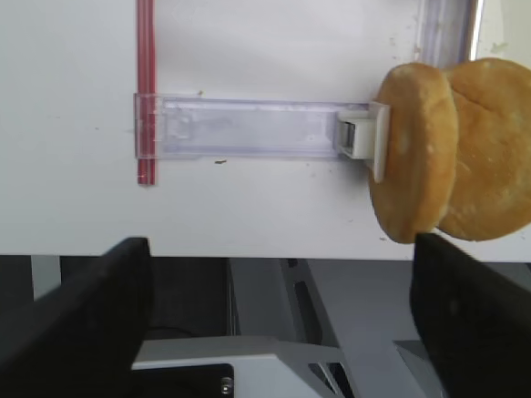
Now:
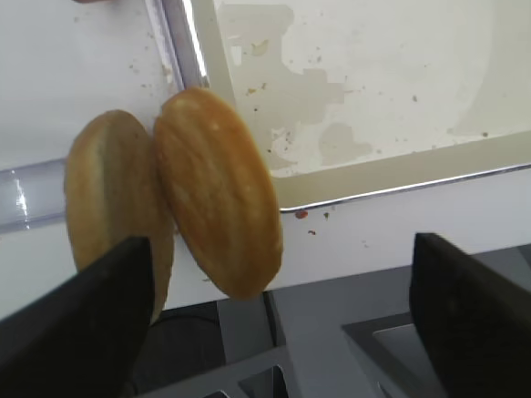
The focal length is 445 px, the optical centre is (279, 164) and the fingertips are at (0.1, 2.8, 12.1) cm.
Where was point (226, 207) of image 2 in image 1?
[524, 149]
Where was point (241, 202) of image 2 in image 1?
out of view
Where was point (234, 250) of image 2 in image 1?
[515, 186]
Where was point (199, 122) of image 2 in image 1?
[512, 80]
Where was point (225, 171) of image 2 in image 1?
out of view
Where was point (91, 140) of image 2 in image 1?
[440, 78]
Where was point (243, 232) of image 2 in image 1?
out of view
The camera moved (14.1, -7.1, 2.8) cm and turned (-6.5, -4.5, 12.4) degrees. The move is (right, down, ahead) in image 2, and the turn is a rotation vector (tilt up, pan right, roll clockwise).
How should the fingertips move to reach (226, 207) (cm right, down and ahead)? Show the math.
In image 1: (524, 149)
Lens distortion: small
Without the rotation = (524, 149) rotated by (6.5, 4.5, -12.4) degrees = (561, 36)
Parallax in x = 561 - 226 = 335 px
Pixels from centre = 561 - 279 = 282 px
Depth = (focal length × move right - pixels from centre × move ahead) / parallax = (445 × 14.1 - 282 × 2.8) / 335 = (6274.5 - 789.6) / 335 = 5484.9 / 335 = 16.4 cm
Right of the camera = (x - centre x) × depth / focal length = (226 - 279) × 16.4 / 445 = -2.0 cm
Down from the camera = (y - centre y) × depth / focal length = (207 - 164) × 16.4 / 445 = 1.6 cm
Offset = (right, down, depth) - fingertips = (-2.0, 1.6, 16.4) - (0.1, 2.8, 12.1) = (-2.1, -1.2, 4.3) cm
Would the fingertips close on that exact spot? no
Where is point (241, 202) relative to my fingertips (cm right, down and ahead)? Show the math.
In image 1: out of view, so can't triangulate
Depth ≈ 15.6 cm
Right of the camera = (x - centre x) × depth / focal length = (241 - 279) × 15.6 / 445 = -1.3 cm
Down from the camera = (y - centre y) × depth / focal length = (202 - 164) × 15.6 / 445 = 1.3 cm
Offset = (right, down, depth) - fingertips = (-1.3, 1.3, 15.6) - (0.1, 2.8, 12.1) = (-1.4, -1.5, 3.5) cm
Would the fingertips close on that exact spot? no
